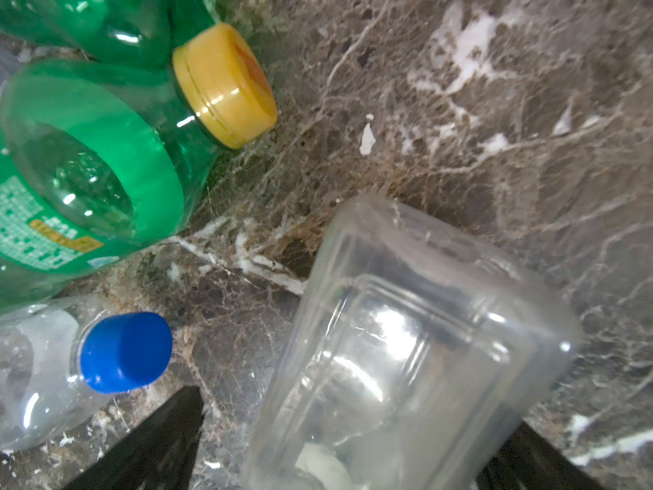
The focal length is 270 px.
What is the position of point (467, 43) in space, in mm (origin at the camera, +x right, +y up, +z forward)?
(52, 69, 99)

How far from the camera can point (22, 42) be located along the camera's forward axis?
0.140 meters

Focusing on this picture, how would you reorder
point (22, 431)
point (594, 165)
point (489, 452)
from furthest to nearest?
point (22, 431) → point (594, 165) → point (489, 452)

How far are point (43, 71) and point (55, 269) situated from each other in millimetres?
59

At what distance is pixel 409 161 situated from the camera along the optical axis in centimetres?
10.9

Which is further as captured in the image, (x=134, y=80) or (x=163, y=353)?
(x=163, y=353)

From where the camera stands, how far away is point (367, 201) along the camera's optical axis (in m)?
0.113

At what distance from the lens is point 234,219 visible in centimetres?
13.0

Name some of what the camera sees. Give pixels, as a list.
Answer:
- clear square-sided plastic bottle (406,347)

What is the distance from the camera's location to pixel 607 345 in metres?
0.104

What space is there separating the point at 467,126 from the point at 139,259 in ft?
0.537

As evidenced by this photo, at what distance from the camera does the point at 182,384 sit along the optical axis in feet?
0.499

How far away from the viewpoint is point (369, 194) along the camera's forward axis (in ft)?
0.374

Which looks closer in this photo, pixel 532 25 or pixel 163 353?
pixel 532 25

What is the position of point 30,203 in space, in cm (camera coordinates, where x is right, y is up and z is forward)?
(-8.3, 1.1, 7.8)

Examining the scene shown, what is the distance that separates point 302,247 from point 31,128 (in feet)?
0.295

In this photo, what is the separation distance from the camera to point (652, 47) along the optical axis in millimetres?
88
